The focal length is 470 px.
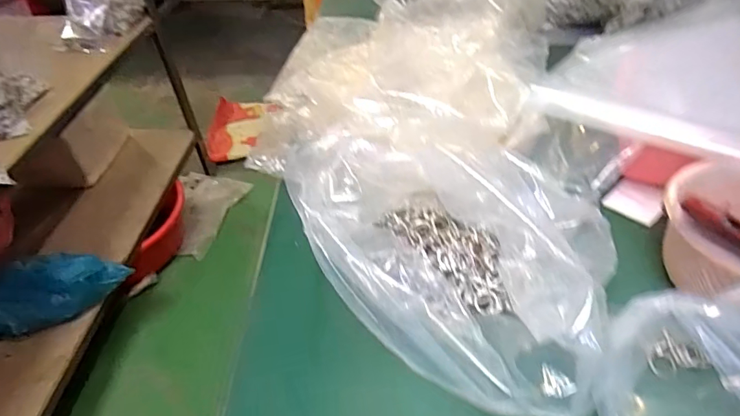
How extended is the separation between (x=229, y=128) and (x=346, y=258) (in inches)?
69.37

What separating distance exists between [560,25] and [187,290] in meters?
1.178

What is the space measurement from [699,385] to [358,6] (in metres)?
0.875

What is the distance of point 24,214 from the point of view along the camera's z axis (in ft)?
4.500

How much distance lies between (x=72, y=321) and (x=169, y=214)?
1.305ft

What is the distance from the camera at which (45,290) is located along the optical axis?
99.4 cm

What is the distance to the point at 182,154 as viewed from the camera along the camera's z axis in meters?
1.496

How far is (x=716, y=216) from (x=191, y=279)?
134.9 cm

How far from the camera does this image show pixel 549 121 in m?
0.543

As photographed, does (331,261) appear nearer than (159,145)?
Yes

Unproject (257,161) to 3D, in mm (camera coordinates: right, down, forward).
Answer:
(-129, -53, 544)

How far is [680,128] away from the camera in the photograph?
1.419 ft

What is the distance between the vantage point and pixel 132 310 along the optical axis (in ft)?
4.247

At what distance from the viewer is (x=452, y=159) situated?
13.61 inches

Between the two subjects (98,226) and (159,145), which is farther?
(159,145)

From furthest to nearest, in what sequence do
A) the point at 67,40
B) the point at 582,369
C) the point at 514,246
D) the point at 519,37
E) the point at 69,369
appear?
the point at 67,40 → the point at 69,369 → the point at 519,37 → the point at 514,246 → the point at 582,369

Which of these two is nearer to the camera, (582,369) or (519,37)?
(582,369)

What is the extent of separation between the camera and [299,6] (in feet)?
8.378

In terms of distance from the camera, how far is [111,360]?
3.829ft

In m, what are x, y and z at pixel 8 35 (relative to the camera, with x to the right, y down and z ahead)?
(-0.901, -0.429, 1.197)

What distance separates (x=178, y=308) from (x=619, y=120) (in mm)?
1244

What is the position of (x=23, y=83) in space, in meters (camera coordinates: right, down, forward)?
(-0.715, -0.256, 0.989)

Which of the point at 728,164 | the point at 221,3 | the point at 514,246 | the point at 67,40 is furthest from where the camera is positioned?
the point at 221,3
